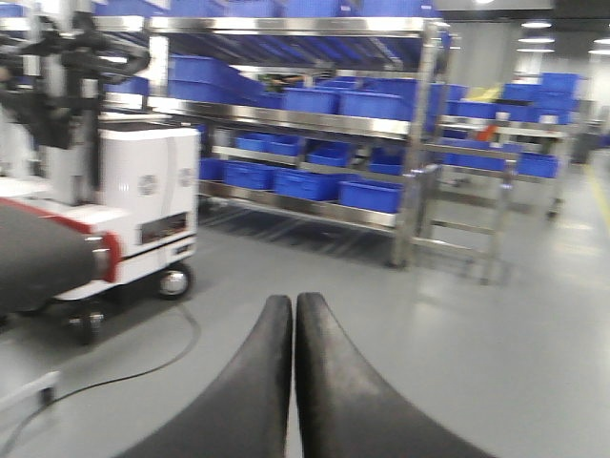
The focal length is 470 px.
Compare the depth of the point at (254,198) and the point at (420,101). Which is farther? Answer: The point at (254,198).
Can you measure the shelf at (419,143) to the point at (561,268) in m? Answer: 1.38 m.
So how far away from us is the point at (289,197) in this picture in m? Answer: 3.15 m.
Figure out whether the point at (561,268) or the point at (78,59) is nearer the camera. Answer: The point at (78,59).
From the camera, how far is the point at (357,119) in m? Answer: 2.82 m.
